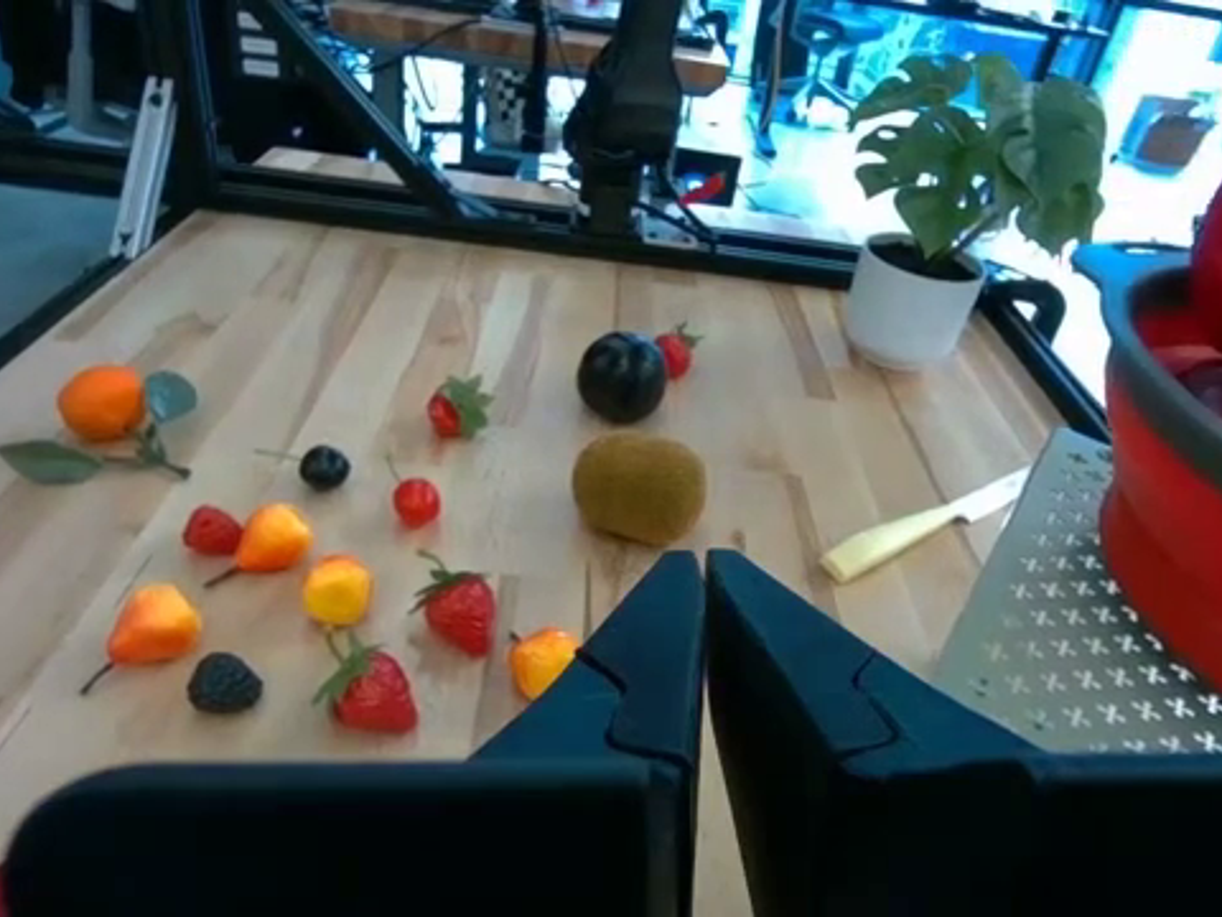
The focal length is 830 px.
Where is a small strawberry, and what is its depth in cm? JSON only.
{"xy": [370, 691], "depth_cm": 32.5}
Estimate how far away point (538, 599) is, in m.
0.408
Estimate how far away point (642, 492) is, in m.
0.431
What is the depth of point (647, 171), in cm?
76.9
